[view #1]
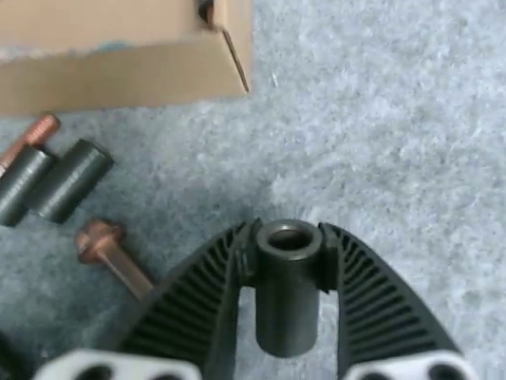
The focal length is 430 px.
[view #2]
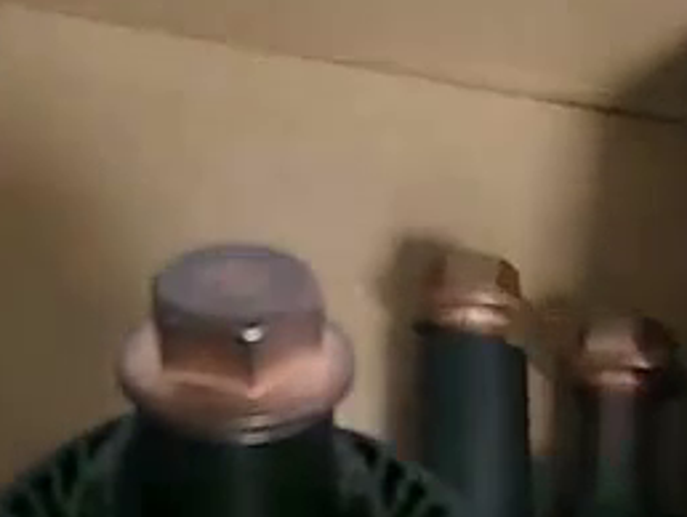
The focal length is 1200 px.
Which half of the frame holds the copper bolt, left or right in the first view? Left
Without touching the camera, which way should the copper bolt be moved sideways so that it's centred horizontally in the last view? Left
